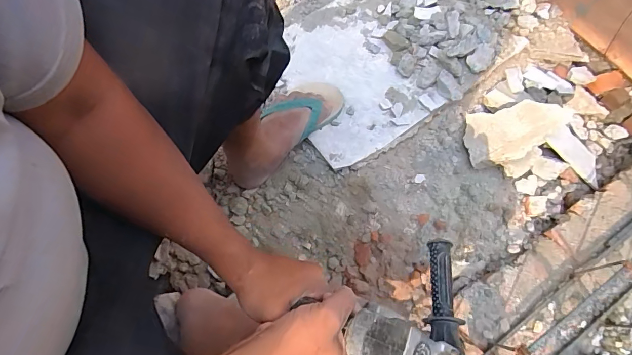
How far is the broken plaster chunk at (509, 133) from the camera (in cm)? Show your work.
Endpoints: (464, 144), (569, 116)
Real size: about 22.8 cm
Size in the image = sqrt((569 - 464)^2 + (144 - 116)^2) = 109 px
Focal length: about 380 px
Depth = focal length * real size / size in the image = 380 * 22.8 / 109 = 79.5 cm
